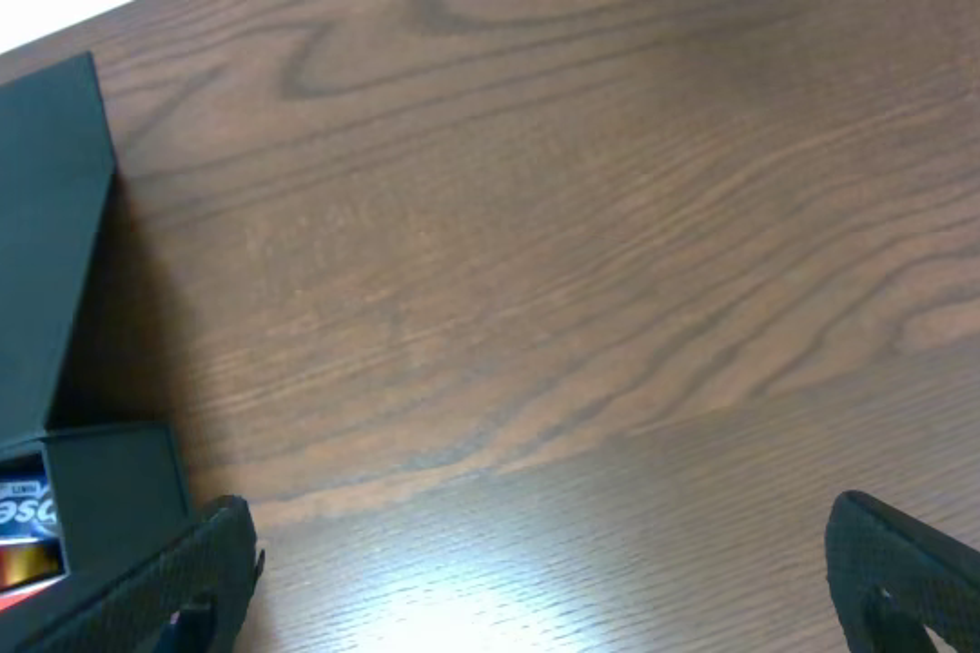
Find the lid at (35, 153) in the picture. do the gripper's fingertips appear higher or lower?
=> lower
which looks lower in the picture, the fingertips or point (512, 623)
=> point (512, 623)
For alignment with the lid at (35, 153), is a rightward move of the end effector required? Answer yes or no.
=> no
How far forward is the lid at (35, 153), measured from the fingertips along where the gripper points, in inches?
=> 12.3 inches
